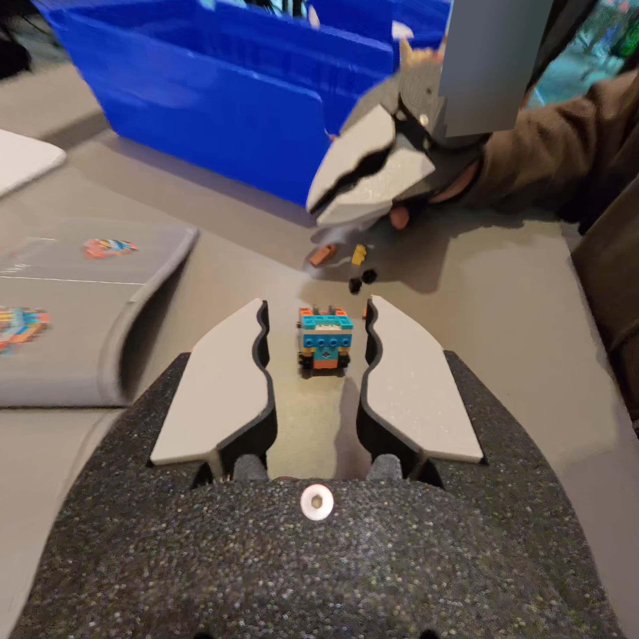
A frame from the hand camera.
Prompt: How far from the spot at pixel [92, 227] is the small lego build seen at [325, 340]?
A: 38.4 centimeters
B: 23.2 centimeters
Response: B

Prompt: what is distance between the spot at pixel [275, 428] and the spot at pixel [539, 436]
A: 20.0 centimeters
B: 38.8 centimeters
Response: A

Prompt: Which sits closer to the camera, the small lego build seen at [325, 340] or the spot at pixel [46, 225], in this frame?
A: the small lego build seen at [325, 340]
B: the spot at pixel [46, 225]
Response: A

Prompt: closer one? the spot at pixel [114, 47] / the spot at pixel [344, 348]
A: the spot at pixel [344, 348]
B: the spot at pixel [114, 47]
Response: A

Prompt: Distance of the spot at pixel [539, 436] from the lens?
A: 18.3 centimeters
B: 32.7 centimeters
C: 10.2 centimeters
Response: A

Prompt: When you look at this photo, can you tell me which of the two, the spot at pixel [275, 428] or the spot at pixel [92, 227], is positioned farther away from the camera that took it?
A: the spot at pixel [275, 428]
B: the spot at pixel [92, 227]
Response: B

